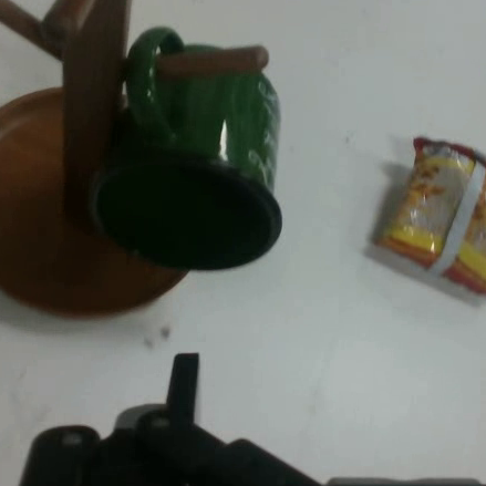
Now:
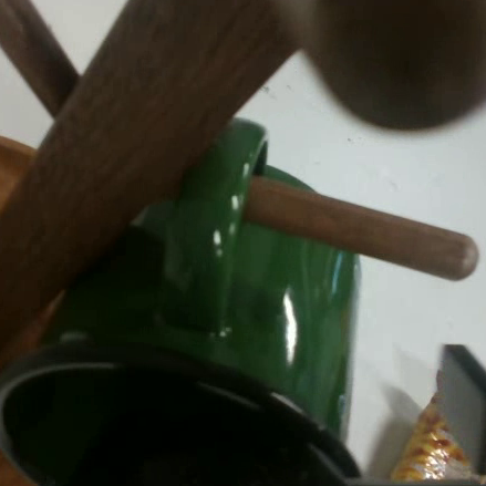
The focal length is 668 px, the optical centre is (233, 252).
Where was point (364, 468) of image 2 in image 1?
[376, 221]
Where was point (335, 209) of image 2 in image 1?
[197, 58]
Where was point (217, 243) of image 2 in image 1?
[149, 94]
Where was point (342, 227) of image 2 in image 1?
[202, 65]
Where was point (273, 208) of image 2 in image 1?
[171, 69]
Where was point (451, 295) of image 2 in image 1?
[432, 82]
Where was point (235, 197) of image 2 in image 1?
[150, 70]
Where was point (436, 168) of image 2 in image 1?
out of view
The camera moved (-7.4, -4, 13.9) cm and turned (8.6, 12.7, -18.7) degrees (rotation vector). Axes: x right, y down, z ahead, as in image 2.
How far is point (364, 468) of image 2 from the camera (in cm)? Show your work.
Same point in image 1: (376, 221)
Lens distortion: small
Corrected for the turn = (376, 221) rotated by (-8.6, -12.7, 18.7) degrees = (215, 343)
Shift in x = 215 − 364 = -149 px
Pixels from centre = 215 − 233 = -18 px
Depth = (focal length × move right − pixels from centre × move ahead) ÷ shift = (668 × (-7.4) − (-18) × 13.9) ÷ (-149) = (-4943.2 − (-250.2)) ÷ (-149) = -4693 ÷ (-149) = 31.5 cm
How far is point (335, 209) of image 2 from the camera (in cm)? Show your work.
Same point in image 1: (197, 58)
Lens distortion: small
Corrected for the turn = (197, 58) rotated by (-8.6, -12.7, 18.7) degrees = (99, 133)
Shift in x = 99 − 335 = -236 px
Pixels from centre = 99 − 233 = -134 px
Depth = (focal length × move right − pixels from centre × move ahead) ÷ shift = (668 × (-7.4) − (-134) × 13.9) ÷ (-236) = (-4943.2 − (-1862.6)) ÷ (-236) = -3080.6 ÷ (-236) = 13.1 cm
